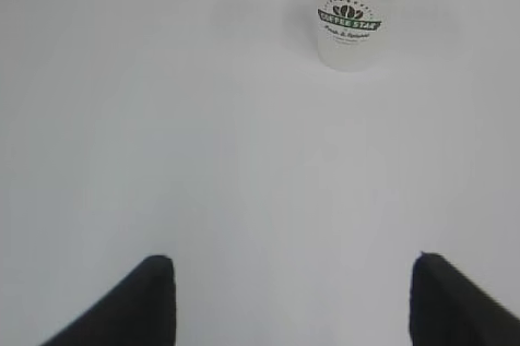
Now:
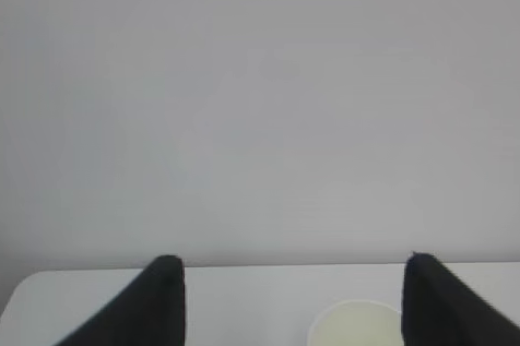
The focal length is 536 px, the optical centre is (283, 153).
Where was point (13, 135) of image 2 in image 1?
out of view
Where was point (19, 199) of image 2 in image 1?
out of view
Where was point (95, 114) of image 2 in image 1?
out of view
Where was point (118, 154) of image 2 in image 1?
out of view
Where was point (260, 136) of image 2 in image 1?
out of view
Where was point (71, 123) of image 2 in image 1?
out of view
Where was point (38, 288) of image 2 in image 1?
out of view
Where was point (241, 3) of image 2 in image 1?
out of view
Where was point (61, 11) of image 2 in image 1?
out of view
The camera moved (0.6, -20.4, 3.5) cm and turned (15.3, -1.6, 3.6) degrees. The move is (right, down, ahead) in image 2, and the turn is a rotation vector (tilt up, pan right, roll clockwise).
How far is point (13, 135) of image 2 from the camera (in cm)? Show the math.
Same point in image 1: out of view, so can't triangulate
Depth ~ 56.6 cm
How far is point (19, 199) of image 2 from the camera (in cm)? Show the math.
Same point in image 1: out of view, so can't triangulate
Depth ~ 62.1 cm
